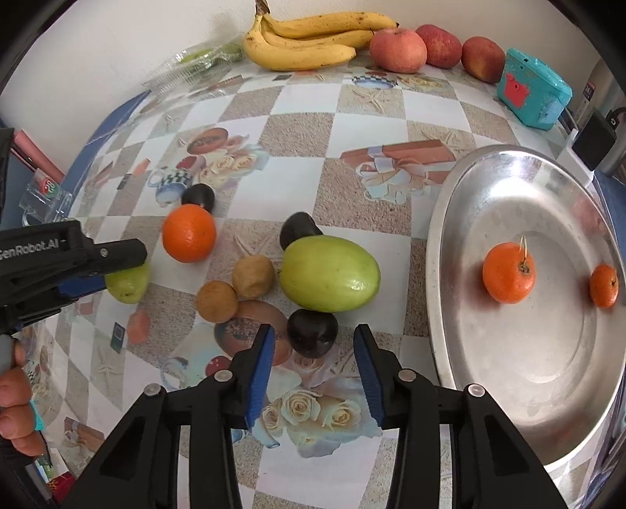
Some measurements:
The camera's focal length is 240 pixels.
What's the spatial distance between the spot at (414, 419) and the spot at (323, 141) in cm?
The distance is about 19.7 cm.
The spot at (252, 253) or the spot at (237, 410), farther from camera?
I think the spot at (252, 253).
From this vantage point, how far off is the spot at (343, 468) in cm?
10.3 cm, roughly.
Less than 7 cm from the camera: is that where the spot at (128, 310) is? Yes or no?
no
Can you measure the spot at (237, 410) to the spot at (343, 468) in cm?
About 9.2 cm apart.
